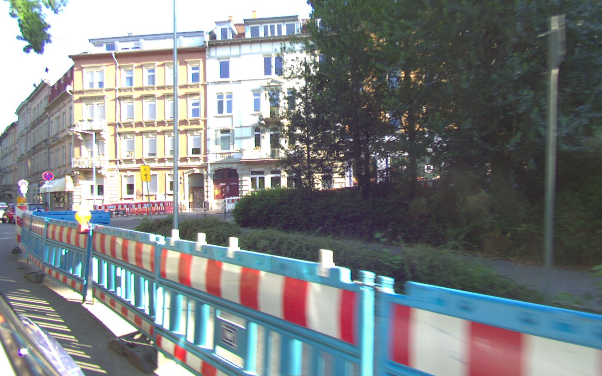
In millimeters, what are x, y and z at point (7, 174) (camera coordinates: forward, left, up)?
(60125, 55631, 2409)

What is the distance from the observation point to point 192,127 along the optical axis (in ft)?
96.5

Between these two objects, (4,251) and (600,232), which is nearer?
(600,232)

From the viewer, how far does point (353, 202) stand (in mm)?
9724

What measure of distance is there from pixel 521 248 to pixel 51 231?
904 centimetres

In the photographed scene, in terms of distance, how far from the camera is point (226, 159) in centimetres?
2892

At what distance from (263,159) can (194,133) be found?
23.8ft

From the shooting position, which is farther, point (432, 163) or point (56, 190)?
point (56, 190)

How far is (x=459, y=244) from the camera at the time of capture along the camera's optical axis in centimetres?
762

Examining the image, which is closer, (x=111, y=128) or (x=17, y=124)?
(x=111, y=128)

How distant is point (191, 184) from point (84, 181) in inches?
338

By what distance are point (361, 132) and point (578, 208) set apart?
6.03 m

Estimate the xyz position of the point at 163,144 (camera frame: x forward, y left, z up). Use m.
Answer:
(29.64, 12.55, 3.87)

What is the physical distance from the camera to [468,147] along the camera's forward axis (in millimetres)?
7007

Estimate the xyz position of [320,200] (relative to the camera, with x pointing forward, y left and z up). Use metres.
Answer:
(11.04, -0.85, -0.45)

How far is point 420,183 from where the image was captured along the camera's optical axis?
388 inches

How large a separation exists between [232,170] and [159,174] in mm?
7024

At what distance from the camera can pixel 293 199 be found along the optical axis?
37.8 feet

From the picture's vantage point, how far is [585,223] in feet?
18.7

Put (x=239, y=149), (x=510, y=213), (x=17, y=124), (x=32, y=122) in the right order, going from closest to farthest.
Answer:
1. (x=510, y=213)
2. (x=239, y=149)
3. (x=32, y=122)
4. (x=17, y=124)

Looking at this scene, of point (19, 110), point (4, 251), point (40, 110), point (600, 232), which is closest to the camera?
point (600, 232)

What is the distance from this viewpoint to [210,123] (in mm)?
29212

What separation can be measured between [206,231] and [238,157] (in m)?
21.8
